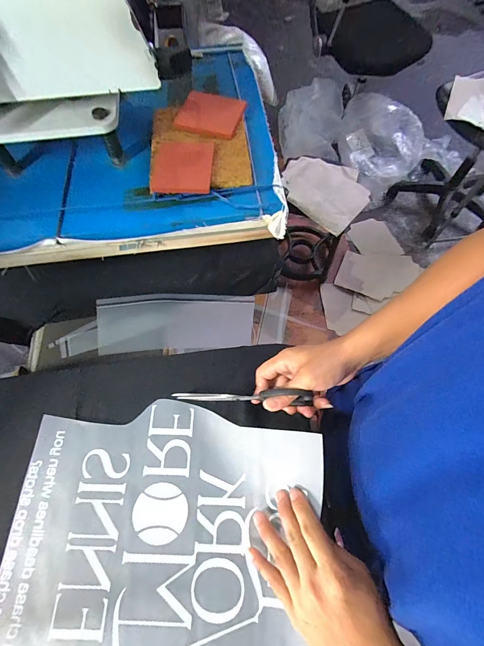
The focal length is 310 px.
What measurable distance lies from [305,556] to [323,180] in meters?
1.206

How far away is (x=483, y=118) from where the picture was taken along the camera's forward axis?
1.252 metres

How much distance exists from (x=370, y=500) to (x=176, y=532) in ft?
0.742

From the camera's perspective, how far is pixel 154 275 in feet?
1.880

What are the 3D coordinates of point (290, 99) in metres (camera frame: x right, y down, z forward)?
(0.288, -1.334, 1.865)

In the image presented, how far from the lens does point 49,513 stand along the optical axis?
37.9 cm

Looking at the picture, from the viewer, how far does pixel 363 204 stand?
118.5cm

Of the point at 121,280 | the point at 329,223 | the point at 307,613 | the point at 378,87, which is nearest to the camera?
the point at 307,613

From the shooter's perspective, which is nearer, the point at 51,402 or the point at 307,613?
the point at 307,613

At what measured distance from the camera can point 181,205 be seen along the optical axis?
41.8cm

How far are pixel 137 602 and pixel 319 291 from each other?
1.382 meters

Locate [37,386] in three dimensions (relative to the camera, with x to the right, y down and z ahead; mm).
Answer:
(-292, 90, 446)

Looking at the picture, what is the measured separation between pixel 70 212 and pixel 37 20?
0.611ft

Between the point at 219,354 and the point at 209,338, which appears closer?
the point at 219,354

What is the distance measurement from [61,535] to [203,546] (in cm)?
17.0

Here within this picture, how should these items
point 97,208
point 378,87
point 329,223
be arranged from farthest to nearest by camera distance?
point 378,87
point 329,223
point 97,208

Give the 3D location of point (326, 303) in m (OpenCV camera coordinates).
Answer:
(0.414, -0.096, 1.529)

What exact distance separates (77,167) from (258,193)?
0.811 ft

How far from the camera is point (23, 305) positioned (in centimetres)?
55.0

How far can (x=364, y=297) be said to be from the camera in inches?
60.67

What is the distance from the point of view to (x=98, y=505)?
384 mm

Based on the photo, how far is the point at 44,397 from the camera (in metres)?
0.439

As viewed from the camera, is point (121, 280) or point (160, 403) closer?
point (160, 403)
